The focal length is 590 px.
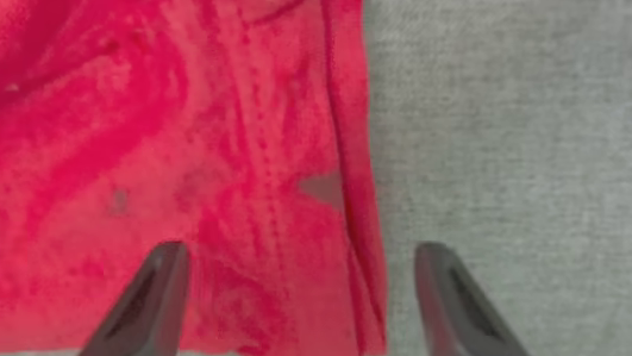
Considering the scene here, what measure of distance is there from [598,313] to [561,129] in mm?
41

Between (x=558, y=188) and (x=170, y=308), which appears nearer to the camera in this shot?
(x=170, y=308)

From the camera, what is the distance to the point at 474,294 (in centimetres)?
9.3

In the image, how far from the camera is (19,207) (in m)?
0.12

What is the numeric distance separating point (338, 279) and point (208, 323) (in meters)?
0.03

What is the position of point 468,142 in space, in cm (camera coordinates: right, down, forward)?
(3.1, -0.7, 12.1)

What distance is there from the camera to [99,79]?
0.12 metres

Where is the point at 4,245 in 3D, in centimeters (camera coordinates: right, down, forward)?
(-6.8, 1.5, 12.3)

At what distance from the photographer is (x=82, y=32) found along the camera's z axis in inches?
4.54

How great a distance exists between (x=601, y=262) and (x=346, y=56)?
2.71 inches

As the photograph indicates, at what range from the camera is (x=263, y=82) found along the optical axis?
115 millimetres

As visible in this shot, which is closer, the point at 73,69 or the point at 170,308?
the point at 170,308

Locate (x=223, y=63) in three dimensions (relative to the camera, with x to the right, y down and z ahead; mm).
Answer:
(-18, -22, 115)

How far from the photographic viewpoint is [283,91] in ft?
0.38

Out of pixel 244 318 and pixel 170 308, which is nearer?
pixel 170 308

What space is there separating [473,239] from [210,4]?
71mm

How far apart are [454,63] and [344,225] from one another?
0.04 metres

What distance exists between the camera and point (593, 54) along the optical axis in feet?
0.39

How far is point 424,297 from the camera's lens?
98mm

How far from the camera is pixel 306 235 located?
11.9 centimetres

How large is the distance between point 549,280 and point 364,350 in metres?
0.04
